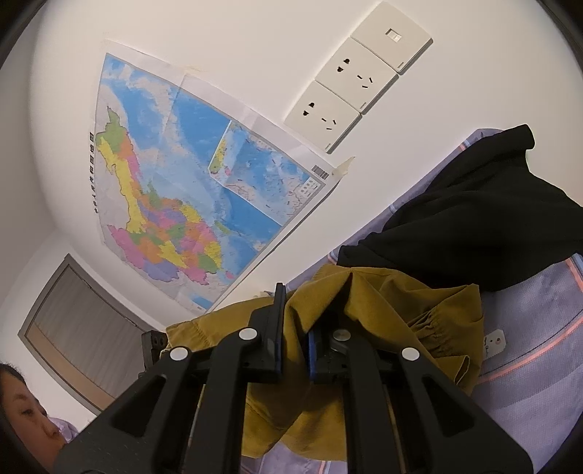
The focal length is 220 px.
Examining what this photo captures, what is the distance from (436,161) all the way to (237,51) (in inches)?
13.85

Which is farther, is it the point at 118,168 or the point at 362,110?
the point at 118,168

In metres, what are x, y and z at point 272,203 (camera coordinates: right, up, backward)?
(-0.038, 0.065, -0.422)

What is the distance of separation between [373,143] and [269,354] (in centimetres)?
32.0

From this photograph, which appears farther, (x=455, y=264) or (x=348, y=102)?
(x=348, y=102)

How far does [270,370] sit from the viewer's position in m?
0.063

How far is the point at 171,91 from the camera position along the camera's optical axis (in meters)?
0.299

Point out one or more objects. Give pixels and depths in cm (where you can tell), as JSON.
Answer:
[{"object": "bedsheet", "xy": [528, 365]}, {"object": "olive shirt", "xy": [401, 314]}, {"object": "black garment", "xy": [474, 219], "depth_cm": 16.2}]

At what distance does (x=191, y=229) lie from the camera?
0.535m

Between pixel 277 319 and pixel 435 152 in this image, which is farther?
pixel 435 152

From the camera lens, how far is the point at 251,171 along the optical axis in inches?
15.06

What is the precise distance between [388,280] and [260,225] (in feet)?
0.999

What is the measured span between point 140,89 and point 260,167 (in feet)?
1.040

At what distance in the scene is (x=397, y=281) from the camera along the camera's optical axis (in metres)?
0.220

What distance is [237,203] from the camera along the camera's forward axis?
441mm

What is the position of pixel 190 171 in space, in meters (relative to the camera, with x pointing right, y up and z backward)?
(-0.207, 0.133, -0.412)

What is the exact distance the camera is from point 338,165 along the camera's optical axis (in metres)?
0.340

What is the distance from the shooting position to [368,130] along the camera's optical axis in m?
0.286
